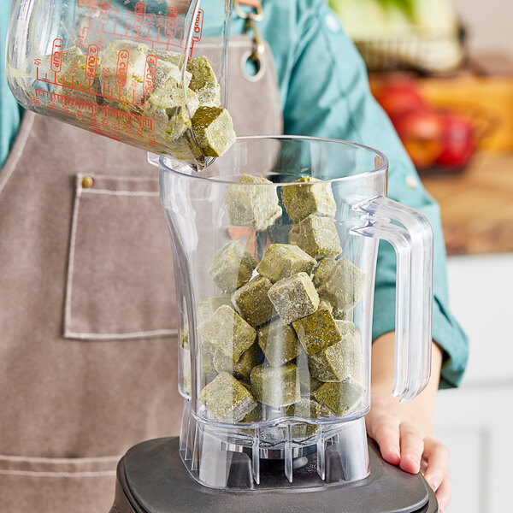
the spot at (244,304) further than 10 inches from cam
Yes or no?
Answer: yes
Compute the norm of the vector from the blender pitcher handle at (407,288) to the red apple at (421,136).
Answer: 35.0 inches
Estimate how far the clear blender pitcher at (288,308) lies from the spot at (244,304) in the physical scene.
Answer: 1.0 inches
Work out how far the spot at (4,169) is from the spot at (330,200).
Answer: 15.3 inches
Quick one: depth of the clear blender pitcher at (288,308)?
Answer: 23.5 inches
